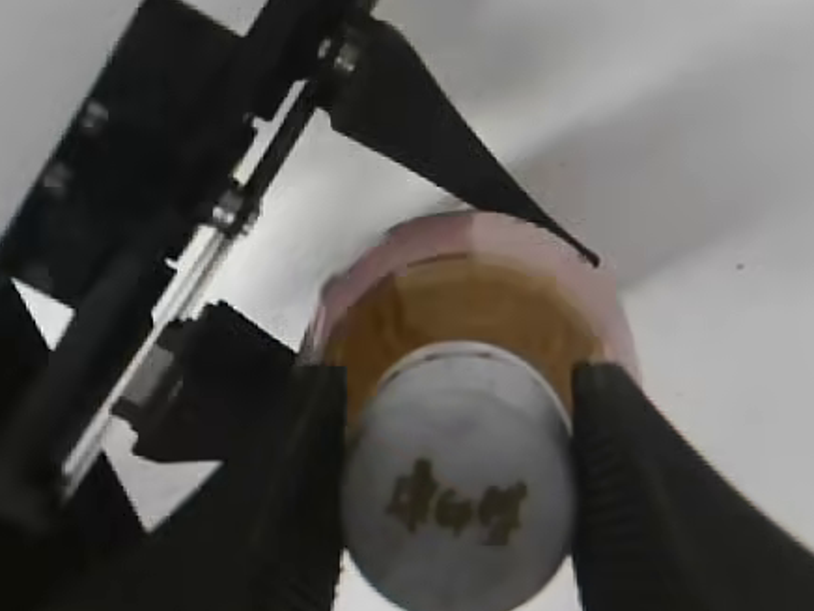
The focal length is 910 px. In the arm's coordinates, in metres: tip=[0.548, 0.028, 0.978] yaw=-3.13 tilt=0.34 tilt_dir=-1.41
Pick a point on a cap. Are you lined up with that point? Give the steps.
Cap: at (458, 514)
Where the gripper would land: (462, 434)
Offset right in the picture ≈ 0.000 m
Offset up in the picture ≈ -0.006 m
Picture right, in the arm's axes = (cos(yaw), sin(yaw)) = (cos(-3.13), sin(-3.13)) = (-1.000, -0.012)
Picture up, in the arm's axes = (-sin(yaw), cos(yaw)) = (0.012, -1.000)
Move = offset right × picture right + offset up × picture up = 0.000 × (-1.000, -0.012) + (-0.006) × (0.012, -1.000) = (0.000, 0.006) m
New position = tip + move = (0.548, 0.028) + (0.000, 0.006) = (0.548, 0.034) m
Distance to move = √(0.000² + 0.006²) = 0.006 m
Lined up (within 0.02 m)? 0.006 < 0.02, so yes
